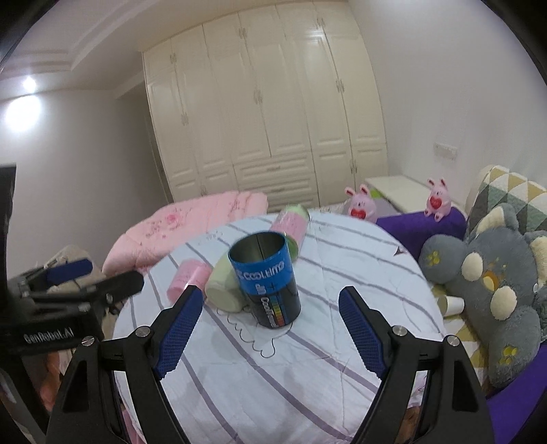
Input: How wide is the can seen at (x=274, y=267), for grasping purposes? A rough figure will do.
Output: 6 cm.
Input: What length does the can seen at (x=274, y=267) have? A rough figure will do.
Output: 12 cm.
